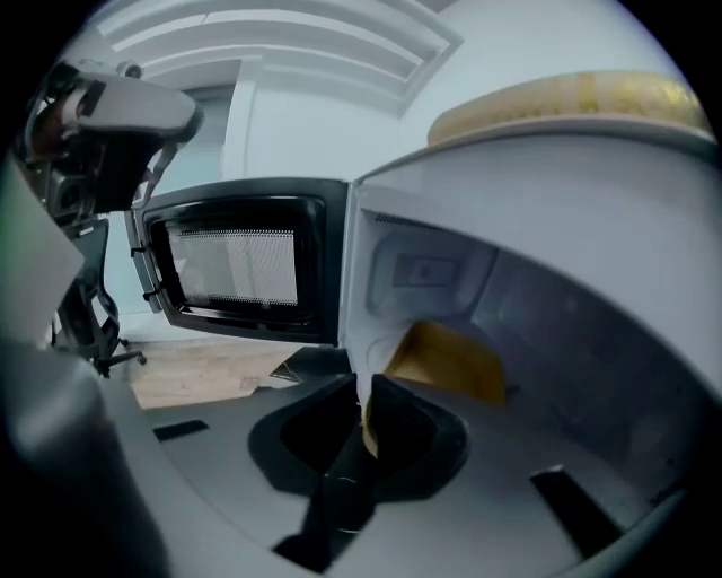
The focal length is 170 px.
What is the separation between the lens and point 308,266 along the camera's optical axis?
8.47 inches

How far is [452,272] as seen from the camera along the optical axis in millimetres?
276

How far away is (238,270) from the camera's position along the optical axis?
211 millimetres

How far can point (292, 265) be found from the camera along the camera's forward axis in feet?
0.71

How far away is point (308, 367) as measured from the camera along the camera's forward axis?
0.796 ft

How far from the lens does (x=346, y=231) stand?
18.5 cm

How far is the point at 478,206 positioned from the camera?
0.134 feet

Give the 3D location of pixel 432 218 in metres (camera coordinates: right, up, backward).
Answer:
(0.029, 0.029, -0.063)

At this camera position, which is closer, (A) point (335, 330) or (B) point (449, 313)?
(A) point (335, 330)

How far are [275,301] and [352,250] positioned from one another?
0.14 m

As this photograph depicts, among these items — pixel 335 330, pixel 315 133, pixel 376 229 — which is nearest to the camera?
pixel 376 229

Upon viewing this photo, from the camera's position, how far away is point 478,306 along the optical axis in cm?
29.6

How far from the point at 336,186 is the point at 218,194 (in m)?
0.14

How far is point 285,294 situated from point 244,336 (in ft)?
0.37

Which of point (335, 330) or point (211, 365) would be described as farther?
point (211, 365)

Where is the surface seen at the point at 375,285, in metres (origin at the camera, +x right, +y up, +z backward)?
(0.017, 0.005, -0.222)

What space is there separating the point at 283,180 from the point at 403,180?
0.14 m
